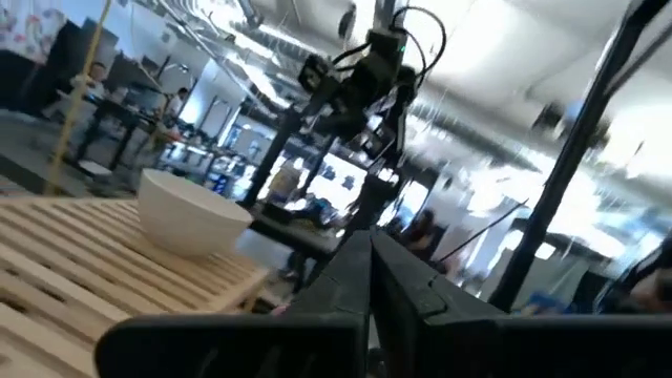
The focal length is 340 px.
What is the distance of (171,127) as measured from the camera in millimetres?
3717

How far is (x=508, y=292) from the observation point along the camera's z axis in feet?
2.35

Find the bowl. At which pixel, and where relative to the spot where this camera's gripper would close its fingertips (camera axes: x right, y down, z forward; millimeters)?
(190, 214), offset (-184, 7, 287)

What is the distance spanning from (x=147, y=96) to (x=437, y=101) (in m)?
3.22

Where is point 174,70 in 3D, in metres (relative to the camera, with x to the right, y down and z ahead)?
(-2.002, -1.483, 4.121)

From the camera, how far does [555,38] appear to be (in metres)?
2.36

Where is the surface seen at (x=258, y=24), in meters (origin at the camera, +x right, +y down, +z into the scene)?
(-0.905, -1.896, 3.823)

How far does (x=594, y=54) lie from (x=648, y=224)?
2.30 meters

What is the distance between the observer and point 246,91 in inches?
170.97

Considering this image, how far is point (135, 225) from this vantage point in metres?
0.45

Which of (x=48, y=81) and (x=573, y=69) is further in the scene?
(x=48, y=81)

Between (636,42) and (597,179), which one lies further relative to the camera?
(597,179)

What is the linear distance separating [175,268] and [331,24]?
3.48 meters

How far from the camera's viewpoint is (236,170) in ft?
13.78

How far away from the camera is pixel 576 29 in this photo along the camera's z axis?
221.3 centimetres

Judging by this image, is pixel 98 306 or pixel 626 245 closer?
pixel 98 306

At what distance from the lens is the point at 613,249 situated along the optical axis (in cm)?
363.2

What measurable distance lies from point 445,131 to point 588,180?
1641 mm
